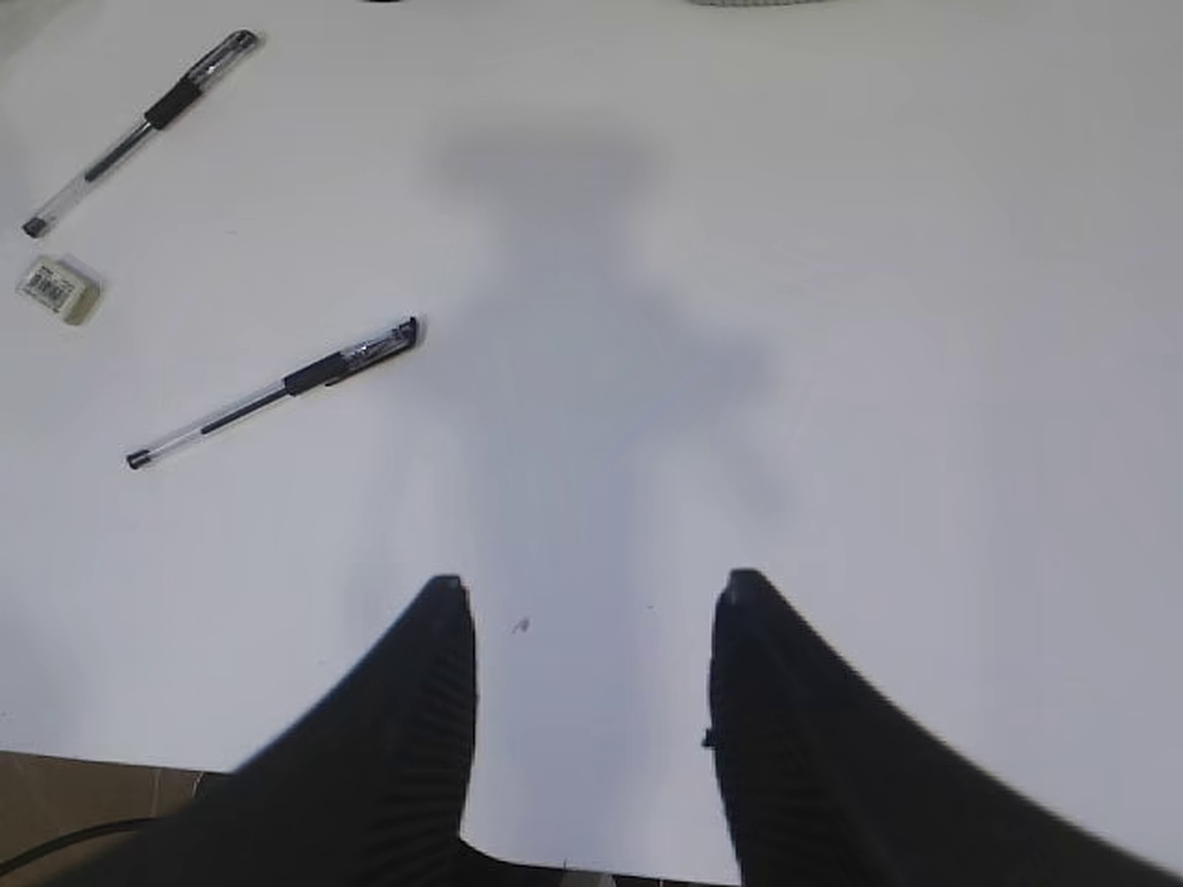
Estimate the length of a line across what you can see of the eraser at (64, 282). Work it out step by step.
True size: about 2.4 cm
Endpoints: (47, 309), (75, 267)
Size in pixels = sqrt((75 - 47)^2 + (309 - 267)^2) = 50 px
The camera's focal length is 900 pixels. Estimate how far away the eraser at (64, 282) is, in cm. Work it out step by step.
Depth = focal length * true size / size in pixels = 900 * 2.4 / 50 = 43.2 cm
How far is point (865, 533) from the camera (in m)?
0.39
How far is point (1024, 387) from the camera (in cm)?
39.1
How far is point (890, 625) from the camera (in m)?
0.38
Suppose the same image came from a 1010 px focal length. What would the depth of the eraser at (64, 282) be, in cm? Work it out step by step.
Depth = focal length * true size / size in pixels = 1010 * 2.4 / 50 = 48.5 cm
